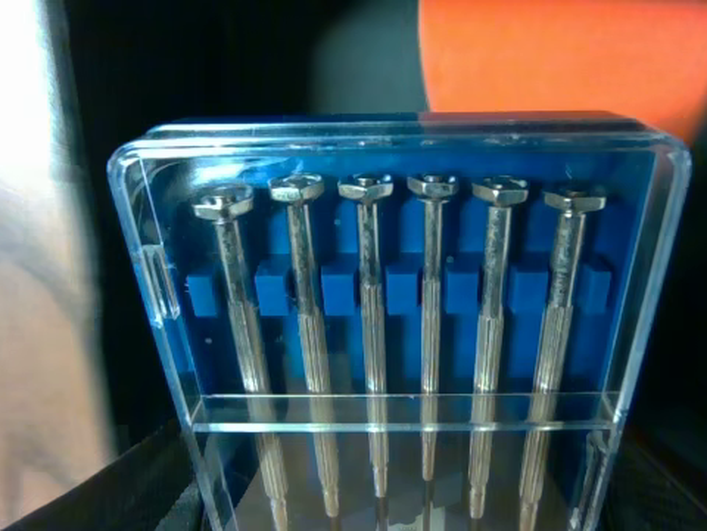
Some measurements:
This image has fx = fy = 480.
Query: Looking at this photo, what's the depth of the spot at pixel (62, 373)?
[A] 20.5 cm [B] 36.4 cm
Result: [A]
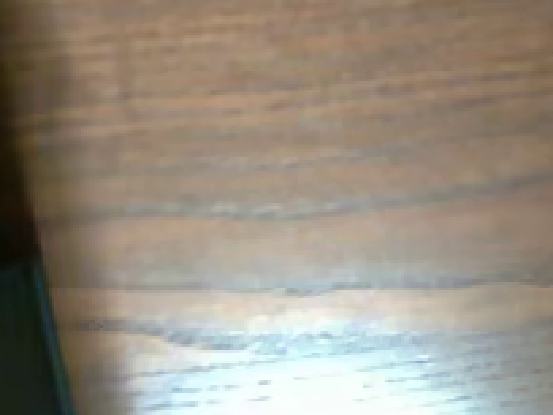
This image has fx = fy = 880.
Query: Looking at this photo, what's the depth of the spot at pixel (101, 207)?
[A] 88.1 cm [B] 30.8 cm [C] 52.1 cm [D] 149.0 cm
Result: [B]
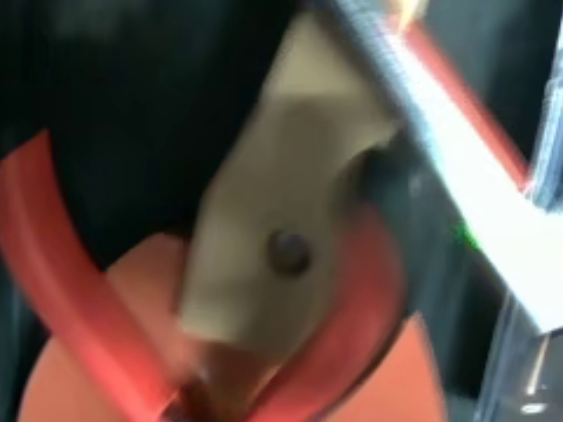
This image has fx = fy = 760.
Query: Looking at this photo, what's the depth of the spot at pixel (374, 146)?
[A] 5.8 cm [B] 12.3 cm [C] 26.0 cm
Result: [B]
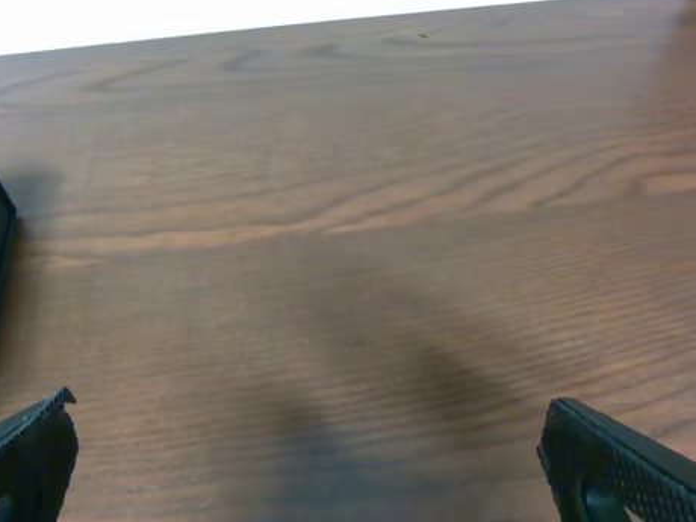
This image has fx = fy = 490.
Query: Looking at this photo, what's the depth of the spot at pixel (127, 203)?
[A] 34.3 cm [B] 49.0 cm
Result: [A]
